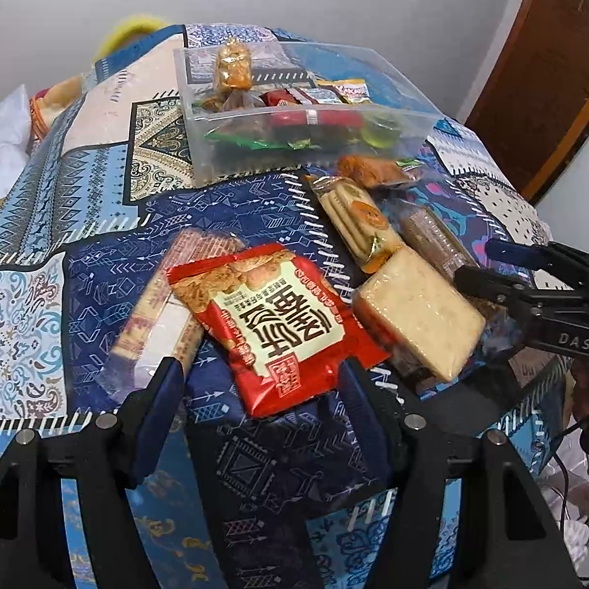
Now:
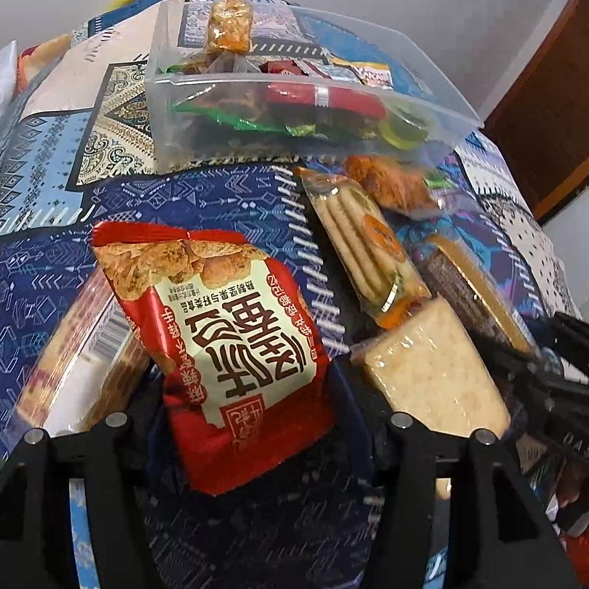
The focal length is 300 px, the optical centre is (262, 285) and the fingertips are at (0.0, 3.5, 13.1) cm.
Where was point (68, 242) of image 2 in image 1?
[135, 240]
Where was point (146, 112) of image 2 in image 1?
[175, 141]
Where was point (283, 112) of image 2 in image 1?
[284, 132]
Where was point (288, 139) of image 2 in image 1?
[291, 152]
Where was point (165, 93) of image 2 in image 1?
[200, 128]
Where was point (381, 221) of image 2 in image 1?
[368, 202]
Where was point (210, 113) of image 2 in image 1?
[231, 139]
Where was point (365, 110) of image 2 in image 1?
[348, 123]
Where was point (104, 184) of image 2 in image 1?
[155, 198]
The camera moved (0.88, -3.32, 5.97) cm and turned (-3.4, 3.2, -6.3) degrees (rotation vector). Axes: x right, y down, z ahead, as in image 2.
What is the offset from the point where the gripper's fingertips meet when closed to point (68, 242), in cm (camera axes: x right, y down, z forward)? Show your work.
Match in image 1: (135, 240)
Lens distortion: too large to triangulate
Depth ≈ 14.8 cm
Right of the camera ≈ -11.3 cm
Down from the camera ≈ -2.6 cm
From the fingertips = (right, down, depth) - fingertips = (-11.3, -2.6, 14.8) - (0.0, 3.5, 13.1) = (-11.3, -6.1, 1.7) cm
Between the fingers? no
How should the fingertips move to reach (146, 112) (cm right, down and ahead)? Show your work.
Match in image 1: (175, 141)
Lens distortion: too large to triangulate
Depth ≈ 21.3 cm
Right of the camera ≈ -10.0 cm
Down from the camera ≈ -15.0 cm
From the fingertips = (right, down, depth) - fingertips = (-10.0, -15.0, 21.3) - (0.0, 3.5, 13.1) = (-10.0, -18.5, 8.2) cm
Between the fingers? no
